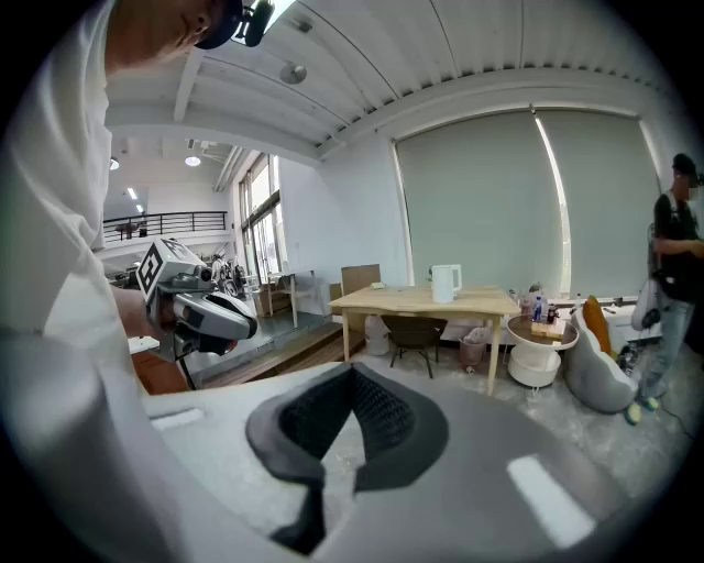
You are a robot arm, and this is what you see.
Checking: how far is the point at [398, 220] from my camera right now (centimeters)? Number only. 181.6
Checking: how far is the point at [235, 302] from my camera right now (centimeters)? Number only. 20.7
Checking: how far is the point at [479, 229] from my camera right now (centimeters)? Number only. 148.5
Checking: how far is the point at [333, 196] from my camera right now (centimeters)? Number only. 231.6
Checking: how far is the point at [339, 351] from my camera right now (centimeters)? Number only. 182.7
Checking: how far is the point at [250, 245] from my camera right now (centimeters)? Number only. 528.6
